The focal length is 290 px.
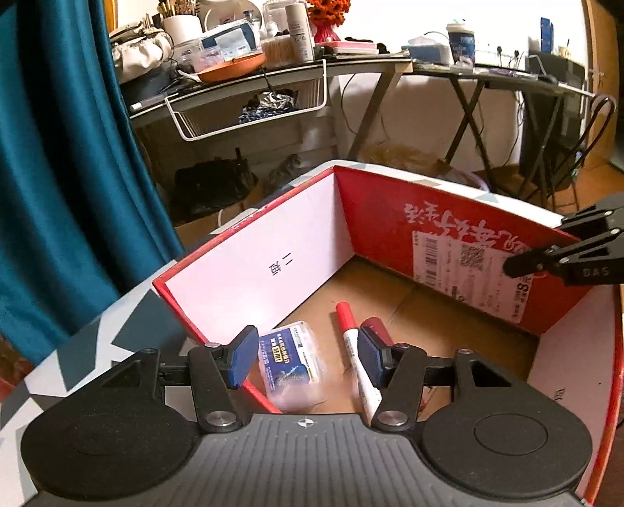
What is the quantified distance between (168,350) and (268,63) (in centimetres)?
65.6

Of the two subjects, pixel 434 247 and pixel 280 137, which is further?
pixel 280 137

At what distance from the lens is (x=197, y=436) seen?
0.053 meters

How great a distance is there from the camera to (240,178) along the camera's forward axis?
3.218 feet

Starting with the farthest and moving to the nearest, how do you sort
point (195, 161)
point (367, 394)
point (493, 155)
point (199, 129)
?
1. point (493, 155)
2. point (195, 161)
3. point (199, 129)
4. point (367, 394)

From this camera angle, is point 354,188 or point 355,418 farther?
point 354,188

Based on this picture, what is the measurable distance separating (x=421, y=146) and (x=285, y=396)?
1.477 metres

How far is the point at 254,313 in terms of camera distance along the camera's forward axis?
282 millimetres

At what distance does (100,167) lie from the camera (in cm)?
36.0

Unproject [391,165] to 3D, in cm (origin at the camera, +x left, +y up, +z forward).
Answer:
(-35.4, 41.2, 114.9)

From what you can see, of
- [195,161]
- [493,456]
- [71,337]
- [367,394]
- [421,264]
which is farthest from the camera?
[195,161]

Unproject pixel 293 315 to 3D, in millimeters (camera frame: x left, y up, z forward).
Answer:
(15, -57, 319)

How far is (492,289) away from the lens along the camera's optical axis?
0.793 feet

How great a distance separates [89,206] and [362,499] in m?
0.508

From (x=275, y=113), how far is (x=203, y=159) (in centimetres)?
60.6

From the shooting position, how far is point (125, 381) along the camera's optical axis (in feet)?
0.243

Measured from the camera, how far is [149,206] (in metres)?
0.587

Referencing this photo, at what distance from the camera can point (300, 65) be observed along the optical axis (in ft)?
1.770

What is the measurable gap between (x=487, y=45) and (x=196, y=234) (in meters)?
1.738

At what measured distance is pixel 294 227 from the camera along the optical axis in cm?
29.3

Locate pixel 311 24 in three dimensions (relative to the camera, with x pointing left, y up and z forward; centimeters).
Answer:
(-1.6, 90.2, 82.6)

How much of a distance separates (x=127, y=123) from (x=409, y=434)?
664 millimetres

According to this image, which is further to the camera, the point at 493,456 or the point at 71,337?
the point at 71,337
